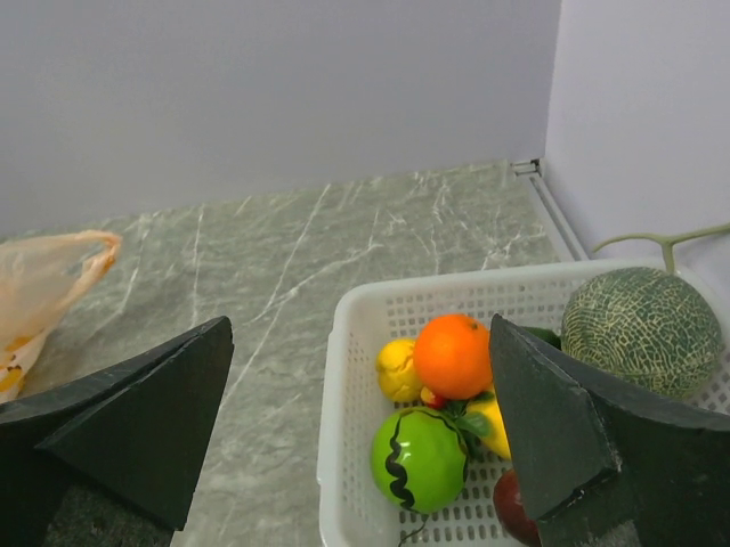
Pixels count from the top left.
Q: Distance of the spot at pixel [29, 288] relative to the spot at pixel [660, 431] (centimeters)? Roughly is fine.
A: I'd say 65 cm.
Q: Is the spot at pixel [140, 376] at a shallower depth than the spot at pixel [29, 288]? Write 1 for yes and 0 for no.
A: 1
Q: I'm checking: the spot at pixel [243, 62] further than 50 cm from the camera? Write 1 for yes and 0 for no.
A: 1
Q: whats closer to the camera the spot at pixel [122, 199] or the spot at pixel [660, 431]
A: The spot at pixel [660, 431] is nearer.
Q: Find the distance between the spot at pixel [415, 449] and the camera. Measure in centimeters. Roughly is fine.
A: Depth: 35 cm.
